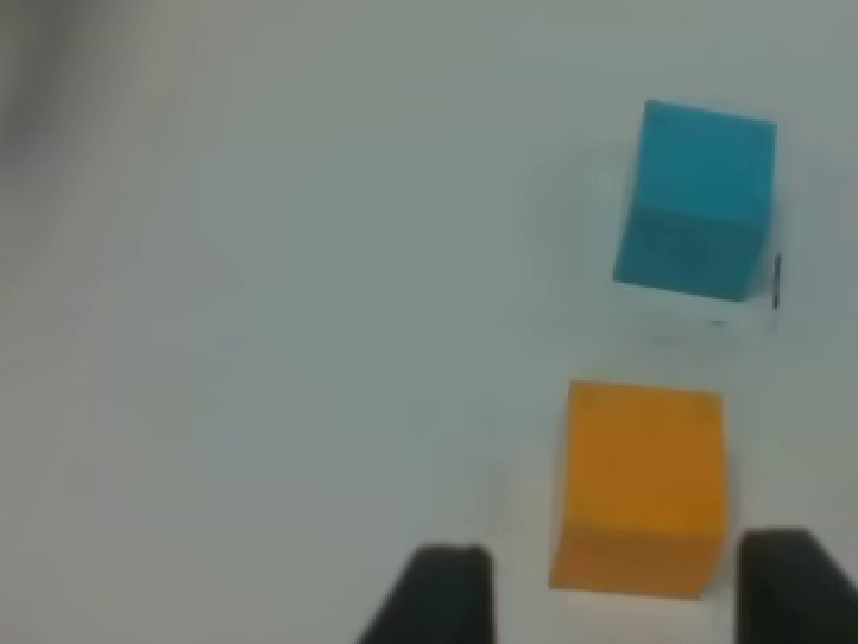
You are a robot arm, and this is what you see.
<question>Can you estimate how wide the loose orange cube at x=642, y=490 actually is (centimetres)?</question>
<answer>~4.0 cm.</answer>
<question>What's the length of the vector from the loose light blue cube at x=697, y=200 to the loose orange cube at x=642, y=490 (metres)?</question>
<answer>~0.097 m.</answer>
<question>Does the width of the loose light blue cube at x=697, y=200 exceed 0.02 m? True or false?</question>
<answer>True.</answer>
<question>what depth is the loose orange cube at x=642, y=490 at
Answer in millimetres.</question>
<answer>~350 mm.</answer>
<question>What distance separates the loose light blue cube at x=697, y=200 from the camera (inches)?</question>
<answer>~16.2 in.</answer>
